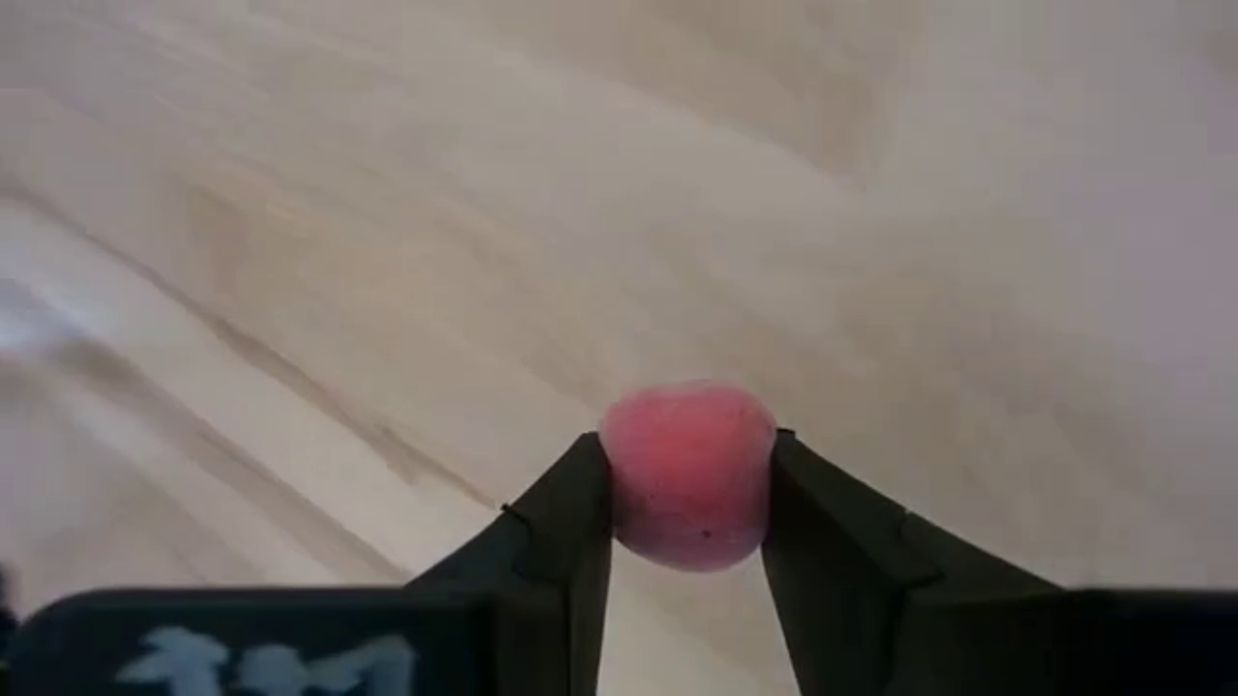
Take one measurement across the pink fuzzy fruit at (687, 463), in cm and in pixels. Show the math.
Actual size ≈ 2.8 cm
Edge pixels: (687, 383), (687, 569)
Size in pixels = 569 − 383 = 186 px
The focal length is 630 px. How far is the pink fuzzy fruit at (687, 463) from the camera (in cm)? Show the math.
Distance from the camera = focal length × actual size ÷ size in pixels = 630 × 2.8 ÷ 186 = 9.5 cm
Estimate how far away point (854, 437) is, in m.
0.17
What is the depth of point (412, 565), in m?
0.24
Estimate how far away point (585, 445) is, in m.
0.10
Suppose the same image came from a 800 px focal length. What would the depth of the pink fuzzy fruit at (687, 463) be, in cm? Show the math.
Distance from the camera = focal length × actual size ÷ size in pixels = 800 × 2.8 ÷ 186 = 12.0 cm
